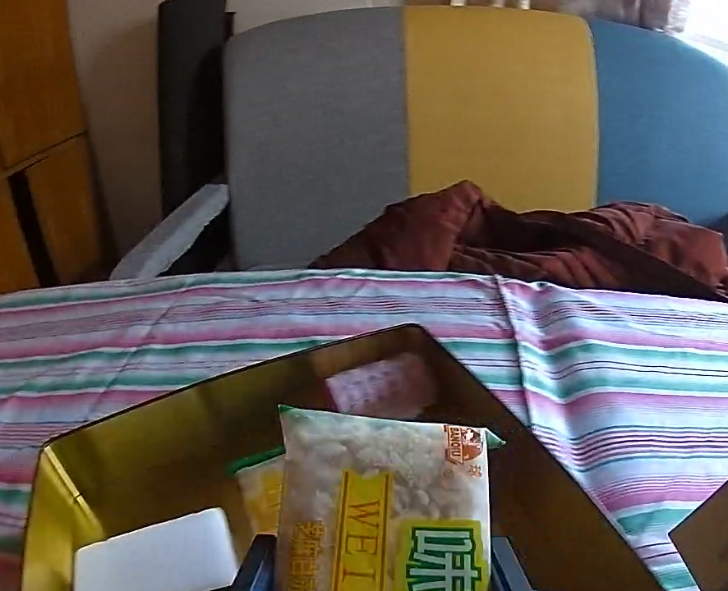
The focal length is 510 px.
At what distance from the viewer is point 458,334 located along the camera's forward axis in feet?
1.418

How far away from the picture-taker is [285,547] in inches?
3.74

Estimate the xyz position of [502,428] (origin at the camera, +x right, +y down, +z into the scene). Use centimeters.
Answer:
(7.8, 7.3, 26.9)

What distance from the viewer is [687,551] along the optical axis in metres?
0.121

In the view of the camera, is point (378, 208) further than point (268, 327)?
Yes

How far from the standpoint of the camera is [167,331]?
482mm

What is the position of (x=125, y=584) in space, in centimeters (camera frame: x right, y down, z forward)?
(-13.0, 14.5, 21.3)

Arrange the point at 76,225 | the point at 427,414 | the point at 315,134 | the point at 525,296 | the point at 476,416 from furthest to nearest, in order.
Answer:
the point at 76,225 > the point at 315,134 > the point at 525,296 > the point at 427,414 > the point at 476,416

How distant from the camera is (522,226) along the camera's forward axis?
647 mm

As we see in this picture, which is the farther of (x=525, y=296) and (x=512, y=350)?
(x=525, y=296)

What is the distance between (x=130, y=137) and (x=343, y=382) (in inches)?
50.00

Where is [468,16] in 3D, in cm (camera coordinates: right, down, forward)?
(20.1, -58.4, 90.7)

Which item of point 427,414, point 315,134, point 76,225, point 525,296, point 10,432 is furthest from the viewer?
point 76,225

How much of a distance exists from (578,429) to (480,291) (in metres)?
0.199

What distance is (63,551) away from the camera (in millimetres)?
240

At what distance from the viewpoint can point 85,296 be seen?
1.929 ft

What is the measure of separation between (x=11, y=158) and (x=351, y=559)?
1.241 meters

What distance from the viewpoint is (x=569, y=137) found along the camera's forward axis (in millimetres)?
933

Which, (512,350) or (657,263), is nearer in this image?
(512,350)

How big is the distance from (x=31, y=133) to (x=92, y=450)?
108.9 cm

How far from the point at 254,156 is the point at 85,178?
0.583m

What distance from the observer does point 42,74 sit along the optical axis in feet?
3.346

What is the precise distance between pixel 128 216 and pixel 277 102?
25.98 inches
